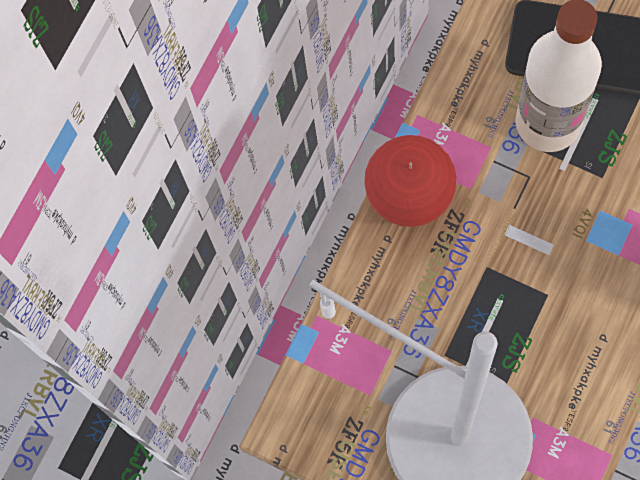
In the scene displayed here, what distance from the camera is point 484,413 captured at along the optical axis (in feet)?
4.287

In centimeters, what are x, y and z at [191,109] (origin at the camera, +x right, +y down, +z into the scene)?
(-11.2, -11.4, 133.5)

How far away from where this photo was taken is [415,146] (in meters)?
1.315

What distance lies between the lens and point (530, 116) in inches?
52.03

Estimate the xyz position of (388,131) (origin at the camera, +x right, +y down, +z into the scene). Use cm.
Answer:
(10.1, -16.0, 224.7)

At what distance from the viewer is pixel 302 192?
197.3cm

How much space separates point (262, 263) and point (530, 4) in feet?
2.077

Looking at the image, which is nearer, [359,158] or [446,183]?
[446,183]

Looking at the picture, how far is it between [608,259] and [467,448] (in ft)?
0.699

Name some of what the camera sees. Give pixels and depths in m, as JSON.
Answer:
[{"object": "bottle", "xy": [560, 80], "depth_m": 1.233}]

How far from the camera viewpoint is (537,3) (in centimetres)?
141.2

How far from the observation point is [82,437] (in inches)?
84.54

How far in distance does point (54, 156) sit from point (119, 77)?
0.091 m

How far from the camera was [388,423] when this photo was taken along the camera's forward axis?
1.310 m

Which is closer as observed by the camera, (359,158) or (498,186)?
(498,186)

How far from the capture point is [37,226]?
1098 millimetres

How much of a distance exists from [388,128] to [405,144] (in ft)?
3.068

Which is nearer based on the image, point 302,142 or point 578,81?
point 578,81
